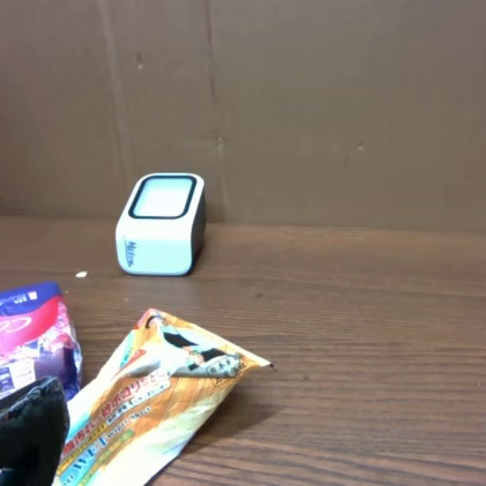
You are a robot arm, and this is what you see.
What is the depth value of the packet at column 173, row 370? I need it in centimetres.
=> around 29.6 centimeters
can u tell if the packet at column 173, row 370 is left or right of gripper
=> left
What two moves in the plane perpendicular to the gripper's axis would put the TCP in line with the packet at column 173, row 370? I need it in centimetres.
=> left 7.0 centimeters, down 13.1 centimeters
